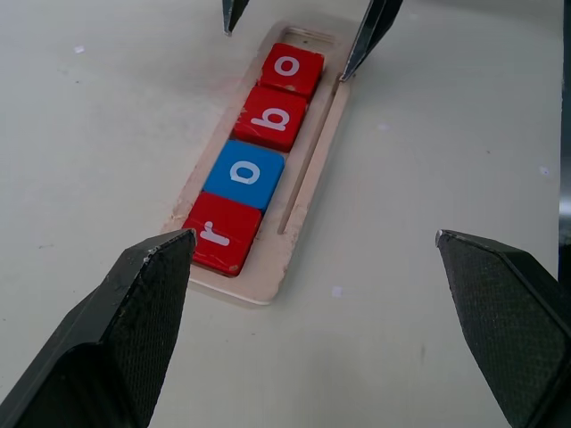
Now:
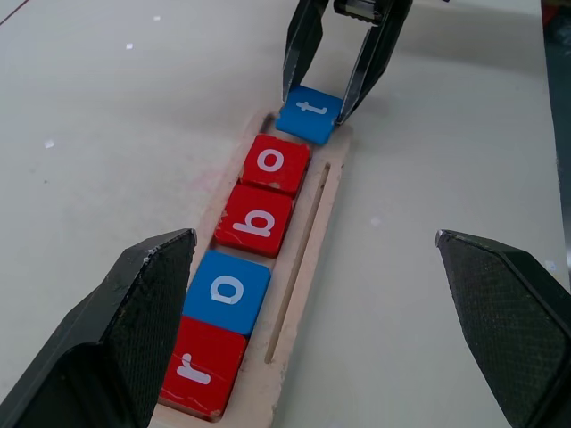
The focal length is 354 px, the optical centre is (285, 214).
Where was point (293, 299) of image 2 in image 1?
[304, 184]
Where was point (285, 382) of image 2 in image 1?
[295, 252]
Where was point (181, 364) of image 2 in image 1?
[204, 229]
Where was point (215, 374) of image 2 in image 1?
[233, 238]
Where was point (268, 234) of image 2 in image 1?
[283, 128]
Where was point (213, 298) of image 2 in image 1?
[232, 178]
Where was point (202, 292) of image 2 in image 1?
[222, 173]
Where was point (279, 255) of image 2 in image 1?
[293, 147]
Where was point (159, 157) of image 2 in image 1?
[181, 64]
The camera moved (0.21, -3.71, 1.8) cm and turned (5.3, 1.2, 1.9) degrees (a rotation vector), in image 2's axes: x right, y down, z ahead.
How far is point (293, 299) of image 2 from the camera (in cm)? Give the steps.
Match in image 1: (304, 184)
Lens distortion: small
Corrected for the turn = (304, 184) rotated by (-5.3, -1.2, -1.9) degrees = (296, 216)
Parallax in y = 216 - 299 = -83 px
Pixels from centre = 216 - 214 = 2 px
Depth = (focal length × move down - pixels from centre × move ahead) / parallax = (354 × (-3.71) - 2 × 1.8) / (-83) = (-1313.34 - 3.6) / (-83) = -1316.94 / (-83) = 15.9 cm
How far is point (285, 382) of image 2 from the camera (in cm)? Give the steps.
Match in image 1: (295, 252)
Lens distortion: small
Corrected for the turn = (295, 252) rotated by (-5.3, -1.2, -1.9) degrees = (289, 285)
Parallax in y = 285 - 382 = -97 px
Pixels from centre = 285 - 214 = 71 px
Depth = (focal length × move down - pixels from centre × move ahead) / parallax = (354 × (-3.71) - 71 × 1.8) / (-97) = (-1313.34 - 127.8) / (-97) = -1441.14 / (-97) = 14.9 cm
